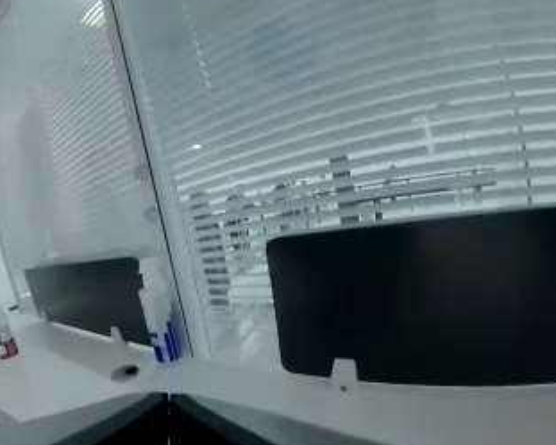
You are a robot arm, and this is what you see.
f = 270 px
Is the spot at pixel column 134, row 134 nearer the camera than the spot at pixel column 283, row 143, or is it the reverse? Answer in JSON. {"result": "spot at pixel column 283, row 143"}
Is the spot at pixel column 102, row 270 nearer the camera than the spot at pixel column 390, row 394, or is it the reverse? Answer in JSON. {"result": "spot at pixel column 390, row 394"}
Is the spot at pixel column 134, row 193 nearer the camera than the spot at pixel column 349, row 370, or is it the reverse? Answer in JSON. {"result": "spot at pixel column 349, row 370"}
What's the range from the camera to the spot at pixel column 156, row 261? Measure in inches. Answer in JSON. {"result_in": 19.8}
Distance, the spot at pixel column 134, row 134 to the spot at pixel column 156, row 261? Measure in inches. Answer in JSON. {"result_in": 10.7}
If you stretched a string from the spot at pixel column 283, row 143 straight to the spot at pixel column 102, row 270, how long would it be? Measure in inches. Answer in JSON. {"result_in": 20.1}
